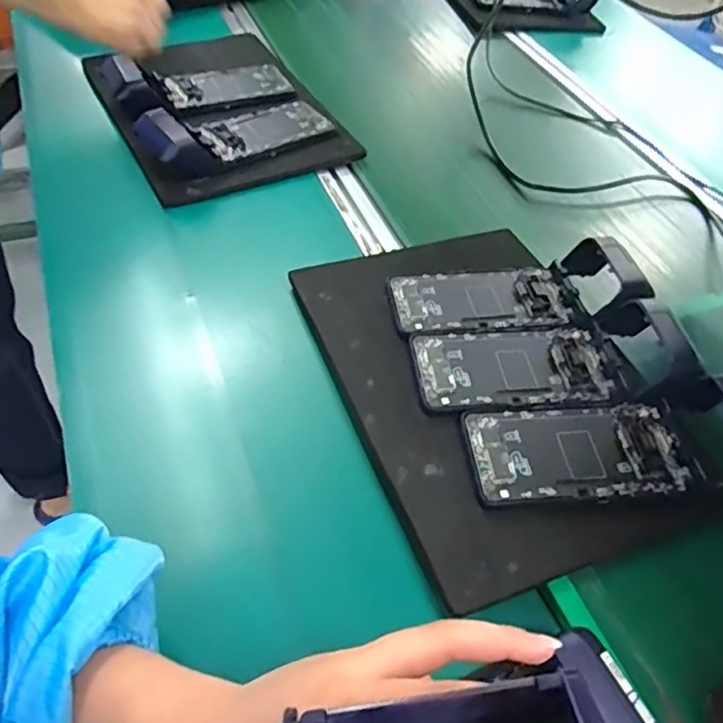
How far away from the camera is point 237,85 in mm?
787

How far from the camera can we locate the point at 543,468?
0.442 m

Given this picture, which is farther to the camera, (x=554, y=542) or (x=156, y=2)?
(x=156, y=2)

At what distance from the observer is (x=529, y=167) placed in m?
0.952

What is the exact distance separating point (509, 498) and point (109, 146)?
585mm

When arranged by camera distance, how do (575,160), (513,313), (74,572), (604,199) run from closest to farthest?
(74,572) < (513,313) < (604,199) < (575,160)

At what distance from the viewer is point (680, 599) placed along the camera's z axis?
1.312ft

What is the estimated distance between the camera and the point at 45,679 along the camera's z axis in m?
0.260

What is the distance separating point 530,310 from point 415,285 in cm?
10.6

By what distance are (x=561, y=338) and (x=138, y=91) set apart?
54.0cm

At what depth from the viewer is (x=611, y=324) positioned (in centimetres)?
54.4

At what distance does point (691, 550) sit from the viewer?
16.63 inches

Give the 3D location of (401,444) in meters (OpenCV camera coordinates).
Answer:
(0.030, 0.062, 0.459)

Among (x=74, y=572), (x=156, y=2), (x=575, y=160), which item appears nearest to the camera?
(x=74, y=572)

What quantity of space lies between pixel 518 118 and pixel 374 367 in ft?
2.070

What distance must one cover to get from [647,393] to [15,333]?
84.8cm

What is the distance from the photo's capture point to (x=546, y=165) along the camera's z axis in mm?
939

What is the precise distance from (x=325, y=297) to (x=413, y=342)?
0.098 meters

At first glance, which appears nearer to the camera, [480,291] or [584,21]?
[480,291]

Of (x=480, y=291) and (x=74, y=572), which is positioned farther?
(x=480, y=291)

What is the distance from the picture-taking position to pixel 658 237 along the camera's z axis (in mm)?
773

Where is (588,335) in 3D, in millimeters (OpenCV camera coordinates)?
(195, -22, 529)

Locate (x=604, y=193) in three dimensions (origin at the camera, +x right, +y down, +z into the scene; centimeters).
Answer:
(30.7, -21.1, 77.5)
